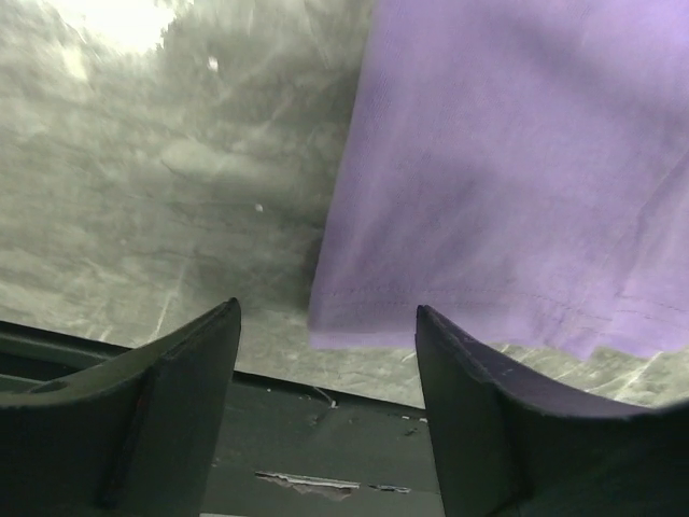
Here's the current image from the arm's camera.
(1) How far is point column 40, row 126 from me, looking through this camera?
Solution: Its depth is about 11.4 centimeters.
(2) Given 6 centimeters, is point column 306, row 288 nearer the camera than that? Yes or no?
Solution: no
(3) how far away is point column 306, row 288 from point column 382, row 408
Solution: ~8.9 centimeters
